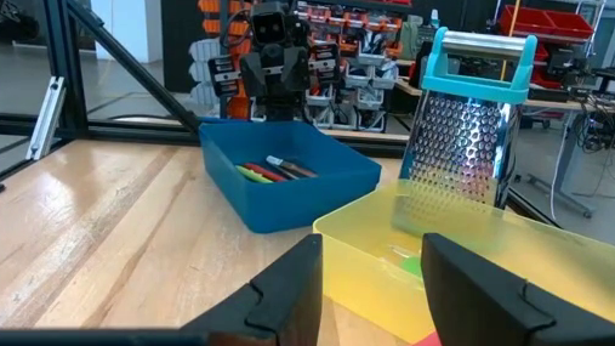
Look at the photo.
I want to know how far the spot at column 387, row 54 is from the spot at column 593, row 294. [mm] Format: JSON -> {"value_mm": 2047}
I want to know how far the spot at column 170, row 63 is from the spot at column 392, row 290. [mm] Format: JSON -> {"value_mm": 3850}
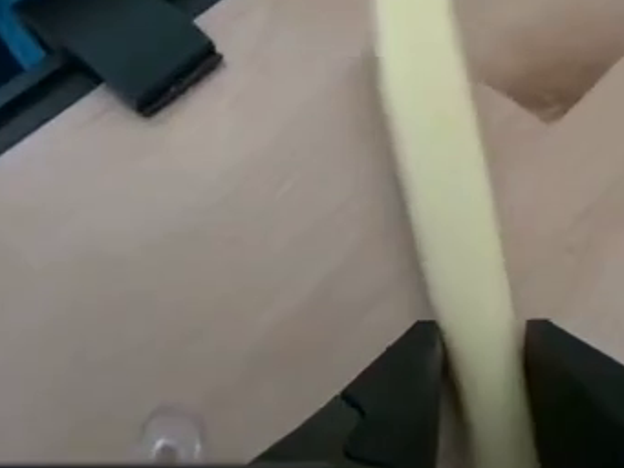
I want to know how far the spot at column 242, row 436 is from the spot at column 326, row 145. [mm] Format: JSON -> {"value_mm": 62}
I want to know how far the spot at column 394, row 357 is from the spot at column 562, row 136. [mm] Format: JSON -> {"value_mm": 67}
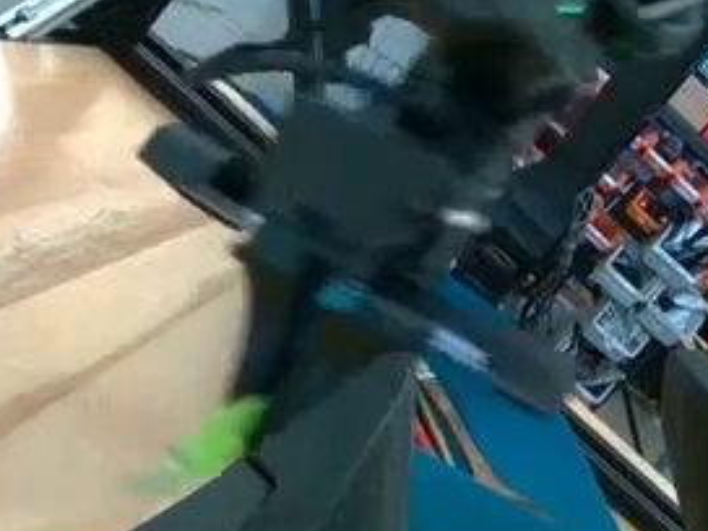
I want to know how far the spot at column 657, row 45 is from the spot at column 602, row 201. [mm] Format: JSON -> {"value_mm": 1997}
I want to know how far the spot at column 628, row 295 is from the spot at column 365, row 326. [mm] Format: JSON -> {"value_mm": 2037}
